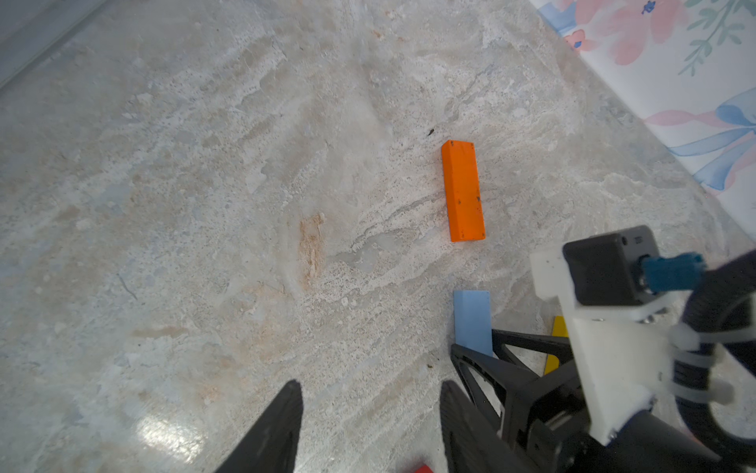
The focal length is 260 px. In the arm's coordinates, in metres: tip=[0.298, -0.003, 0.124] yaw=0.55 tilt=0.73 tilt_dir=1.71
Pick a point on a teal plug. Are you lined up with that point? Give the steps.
Teal plug: at (675, 272)
Where the gripper would land, going straight down: (323, 340)
Error right in the image ≈ 0.121 m
Error up in the image ≈ 0.039 m
Image right, in the arm's axes = (cos(yaw), sin(yaw)) = (cos(0.55), sin(0.55)) = (0.853, 0.523)
Image up, in the arm's axes = (-sin(yaw), cos(yaw)) = (-0.523, 0.853)
Move = error right * image right + error up * image up = 0.121 * (0.853, 0.523) + 0.039 * (-0.523, 0.853) = (0.083, 0.097) m
Target = tip + move = (0.298, -0.003) + (0.083, 0.097) = (0.381, 0.094) m
Length of the move = sqrt(0.083^2 + 0.097^2) = 0.128 m
Lined up (within 0.02 m)? 0.128 >= 0.02, so no
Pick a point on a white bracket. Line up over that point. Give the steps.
White bracket: at (601, 360)
Where the gripper would land, going straight down: (323, 340)
Error right in the image ≈ 0.117 m
Error up in the image ≈ 0.001 m
Image right, in the arm's axes = (cos(yaw), sin(yaw)) = (cos(0.55), sin(0.55)) = (0.853, 0.523)
Image up, in the arm's axes = (-sin(yaw), cos(yaw)) = (-0.523, 0.853)
Move = error right * image right + error up * image up = 0.117 * (0.853, 0.523) + 0.001 * (-0.523, 0.853) = (0.099, 0.062) m
Target = tip + move = (0.298, -0.003) + (0.099, 0.062) = (0.397, 0.059) m
Length of the move = sqrt(0.099^2 + 0.062^2) = 0.117 m
Lined up before moving (within 0.02 m)? 0.117 >= 0.02, so no
